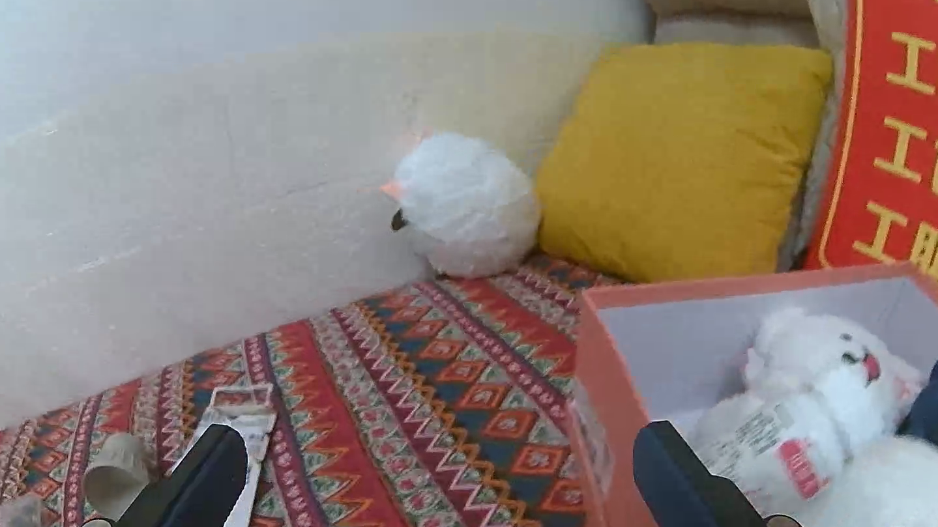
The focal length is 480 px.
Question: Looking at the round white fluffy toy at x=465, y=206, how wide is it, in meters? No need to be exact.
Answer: 0.19 m

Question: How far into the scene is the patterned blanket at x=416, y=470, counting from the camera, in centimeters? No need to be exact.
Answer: 33 cm

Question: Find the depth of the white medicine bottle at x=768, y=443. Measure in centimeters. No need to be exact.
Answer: 21 cm

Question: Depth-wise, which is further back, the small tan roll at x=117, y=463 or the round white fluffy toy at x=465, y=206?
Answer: The round white fluffy toy

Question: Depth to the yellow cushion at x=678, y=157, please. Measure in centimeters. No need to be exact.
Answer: 48 cm

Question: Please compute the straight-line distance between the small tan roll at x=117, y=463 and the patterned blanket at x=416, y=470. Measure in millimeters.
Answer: 237 mm

